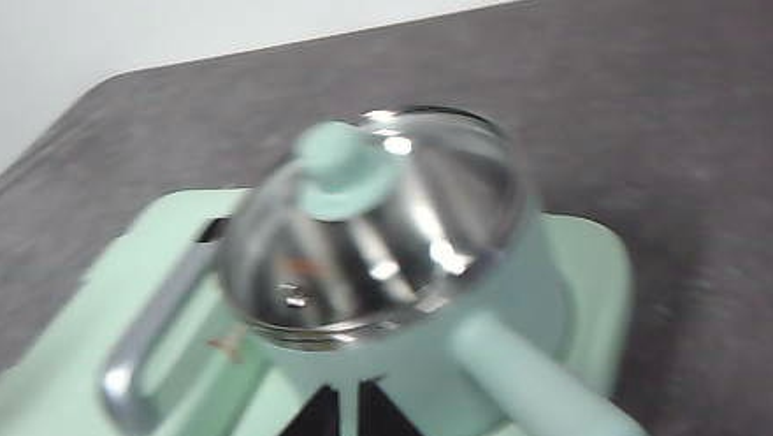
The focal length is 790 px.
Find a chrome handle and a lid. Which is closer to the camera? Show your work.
Chrome handle: at (132, 412), depth ≈ 39.5 cm
Lid: at (390, 210), depth ≈ 35.3 cm
Comparison: 35.3 < 39.5
Closer to the camera: lid
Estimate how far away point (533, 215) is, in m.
0.351
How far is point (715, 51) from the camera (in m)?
0.599
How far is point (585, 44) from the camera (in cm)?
67.8
